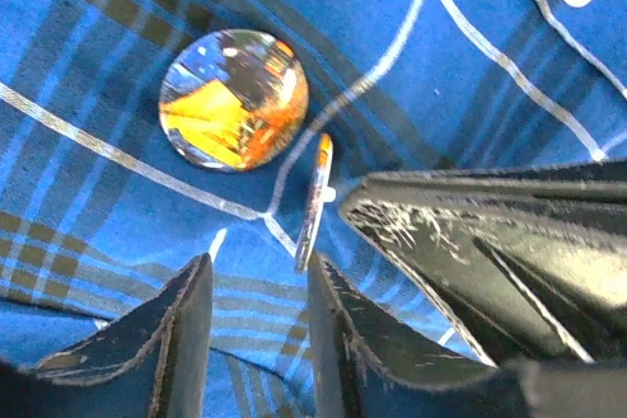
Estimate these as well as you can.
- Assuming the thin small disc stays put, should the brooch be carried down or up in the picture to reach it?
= down
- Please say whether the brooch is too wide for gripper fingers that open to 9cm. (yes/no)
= no
